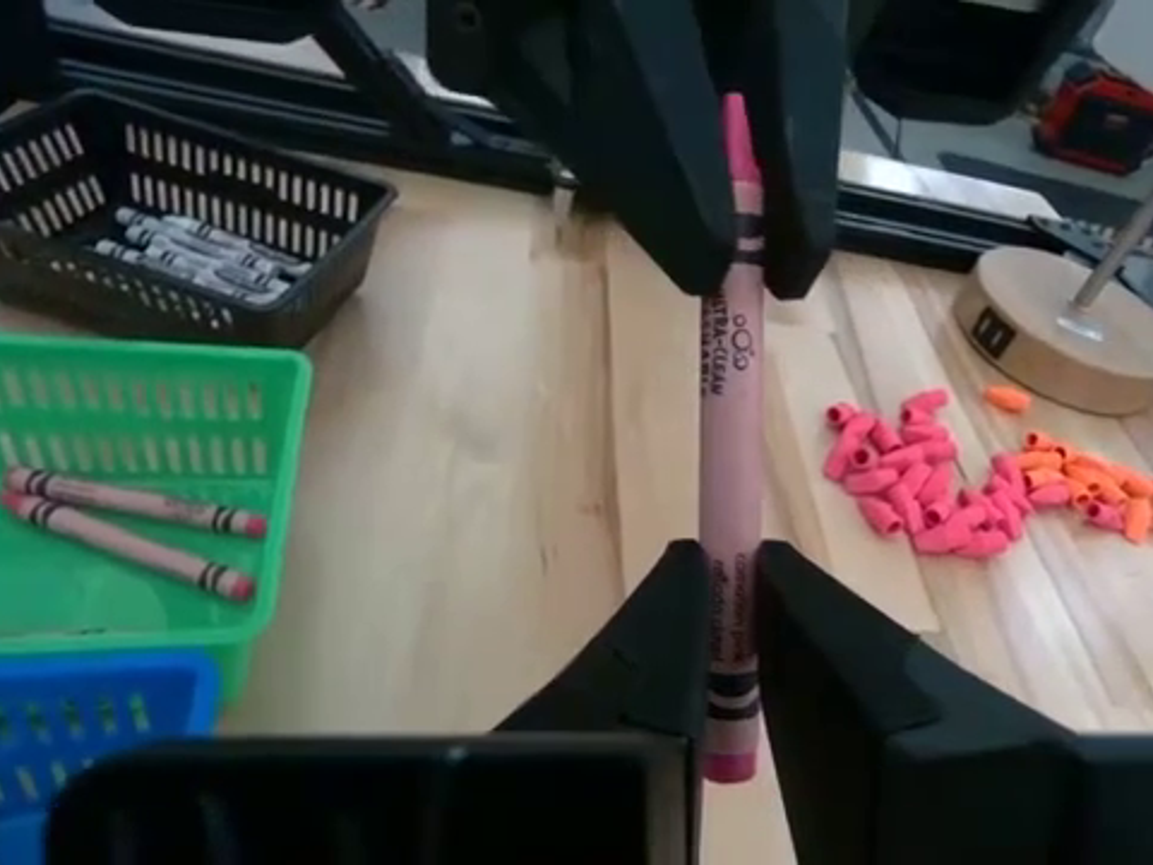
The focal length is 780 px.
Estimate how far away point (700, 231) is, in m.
0.097
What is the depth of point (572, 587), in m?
0.297
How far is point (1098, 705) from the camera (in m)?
0.320
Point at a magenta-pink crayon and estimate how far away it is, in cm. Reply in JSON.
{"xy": [721, 385], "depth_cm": 10.5}
